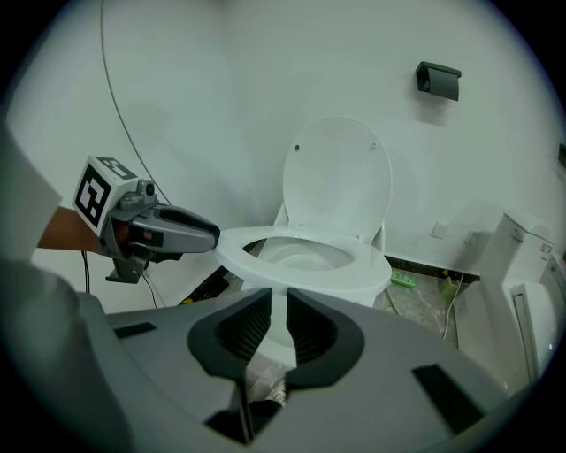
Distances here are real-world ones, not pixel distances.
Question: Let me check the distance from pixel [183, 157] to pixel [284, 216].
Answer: It's about 626 mm.

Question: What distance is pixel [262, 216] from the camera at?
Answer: It's 1194 mm away.

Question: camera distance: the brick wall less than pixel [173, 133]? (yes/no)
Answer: I don't see a brick wall.

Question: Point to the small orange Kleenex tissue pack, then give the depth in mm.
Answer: This image doesn't seem to have a small orange Kleenex tissue pack in it.

